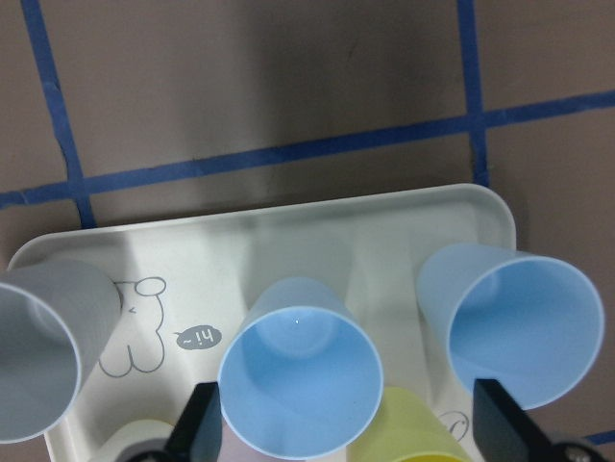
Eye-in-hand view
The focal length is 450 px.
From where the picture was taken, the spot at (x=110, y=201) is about 26.6 centimetres away.
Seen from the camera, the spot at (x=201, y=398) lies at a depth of 13.4 centimetres.
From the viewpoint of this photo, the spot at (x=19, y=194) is 26.1 centimetres away.
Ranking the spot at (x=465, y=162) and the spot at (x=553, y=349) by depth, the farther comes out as the spot at (x=465, y=162).
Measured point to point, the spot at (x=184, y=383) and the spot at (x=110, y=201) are 12.5 centimetres apart.
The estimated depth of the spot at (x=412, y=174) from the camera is 27.5 centimetres.
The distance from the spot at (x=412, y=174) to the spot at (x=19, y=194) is 23.5 centimetres.
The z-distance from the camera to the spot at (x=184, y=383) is 29.0 centimetres.
